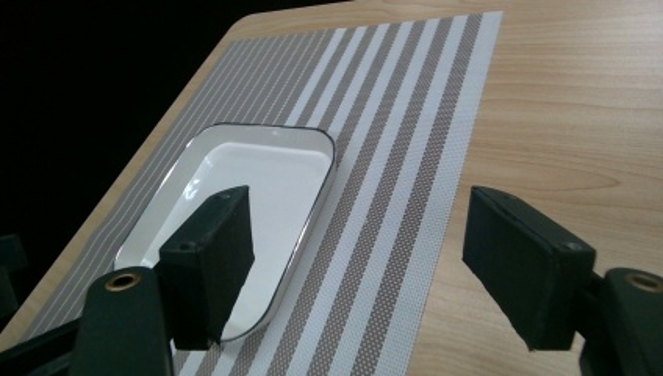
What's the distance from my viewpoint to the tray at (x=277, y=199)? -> It's roughly 24.9 cm from the lens.
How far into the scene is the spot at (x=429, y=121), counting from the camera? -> Maybe 23.1 cm.
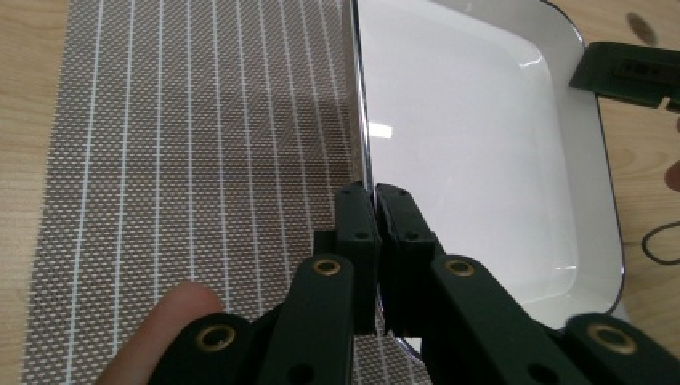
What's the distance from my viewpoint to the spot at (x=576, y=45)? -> It's roughly 18.6 cm from the lens.
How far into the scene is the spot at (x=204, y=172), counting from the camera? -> Maybe 15.5 cm.
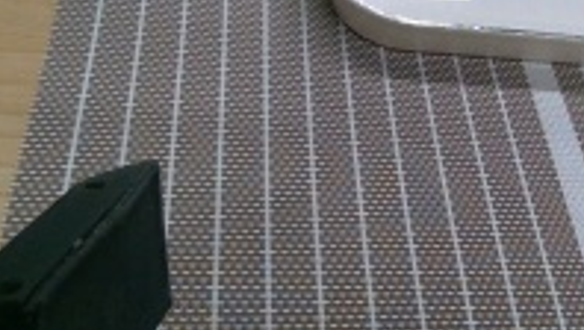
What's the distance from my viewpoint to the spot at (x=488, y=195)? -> It's roughly 18.3 cm from the lens.
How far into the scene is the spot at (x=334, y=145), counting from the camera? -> Maybe 18.7 cm.
